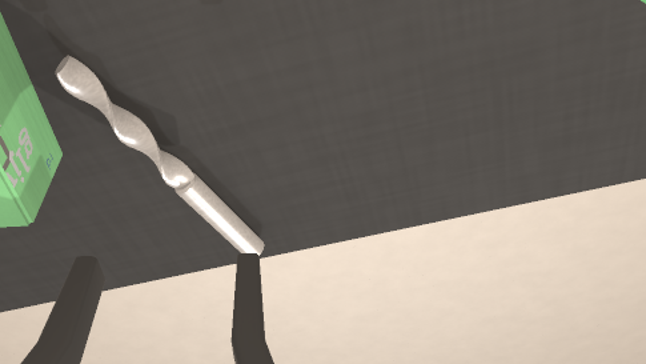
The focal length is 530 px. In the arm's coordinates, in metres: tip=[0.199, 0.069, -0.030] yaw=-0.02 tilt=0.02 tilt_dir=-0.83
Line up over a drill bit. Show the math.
Drill bit: pixel (167, 161)
Where the gripper would land: (185, 173)
Error right in the picture: about -0.004 m
Error up in the picture: about 0.006 m
Picture right, in the arm's axes = (cos(yaw), sin(yaw)) = (cos(-0.02), sin(-0.02)) = (1.000, -0.020)
Picture up, in the arm's axes = (-sin(yaw), cos(yaw)) = (0.020, 1.000)
Move = error right * picture right + error up * picture up = -0.004 * (1.000, -0.020) + 0.006 * (0.020, 1.000) = (-0.004, 0.006) m
New position = tip + move = (0.199, 0.069) + (-0.004, 0.006) = (0.195, 0.075) m
Length of the move = sqrt((-0.004)^2 + 0.006^2) = 0.007 m
Lined up before moving (within 0.02 m)? 0.007 < 0.02, so yes
